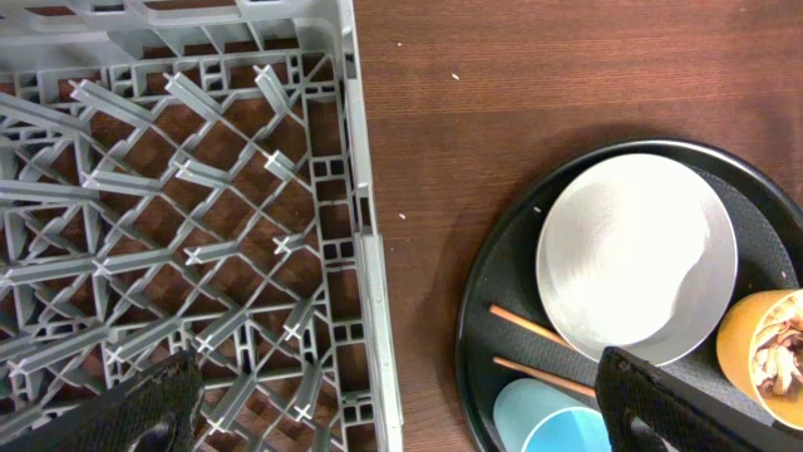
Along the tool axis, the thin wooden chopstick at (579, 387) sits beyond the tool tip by 19.3 centimeters.
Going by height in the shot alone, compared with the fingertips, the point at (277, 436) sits lower.
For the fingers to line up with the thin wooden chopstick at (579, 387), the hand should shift 15.8 centimeters to the right.
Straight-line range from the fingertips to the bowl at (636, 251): 34.7 centimeters.
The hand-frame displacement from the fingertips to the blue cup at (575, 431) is 13.0 centimeters to the right, 19.8 centimeters down and 13.4 centimeters forward.
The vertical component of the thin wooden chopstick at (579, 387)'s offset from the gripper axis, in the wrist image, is 21.7 centimeters down.
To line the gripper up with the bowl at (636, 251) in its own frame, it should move 21.3 centimeters to the right and 11.0 centimeters down.
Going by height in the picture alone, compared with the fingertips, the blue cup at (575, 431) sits lower.
